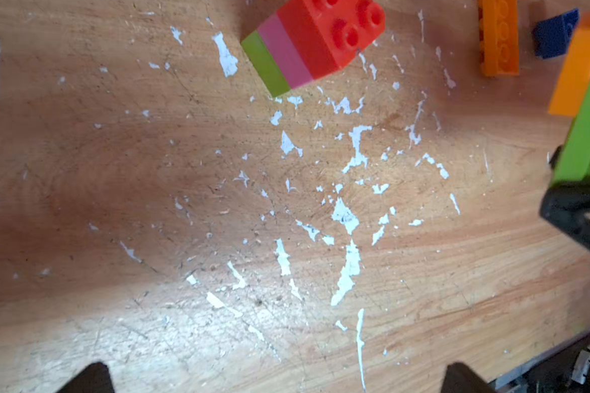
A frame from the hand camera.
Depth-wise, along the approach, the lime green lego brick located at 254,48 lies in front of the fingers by 11.6 cm.
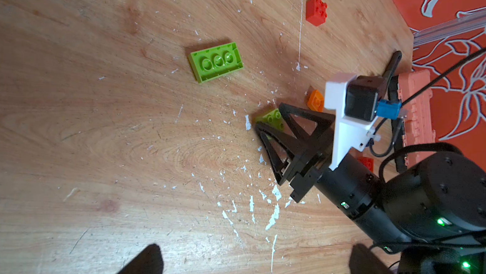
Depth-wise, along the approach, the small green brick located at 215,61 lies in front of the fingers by 19.4 cm.
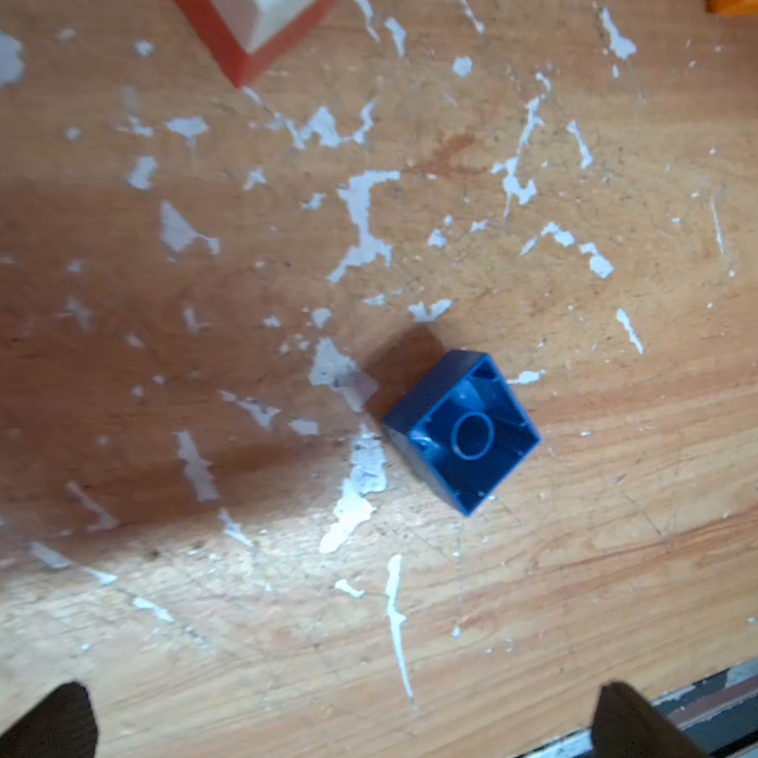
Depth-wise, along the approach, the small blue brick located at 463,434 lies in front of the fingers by 6.9 cm.
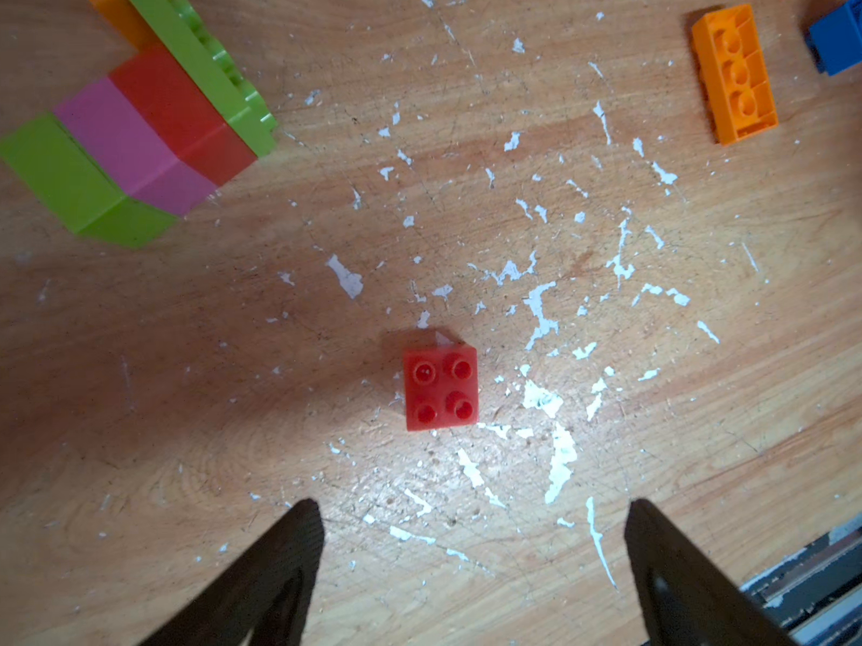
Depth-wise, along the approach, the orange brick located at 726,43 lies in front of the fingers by 18.2 cm.
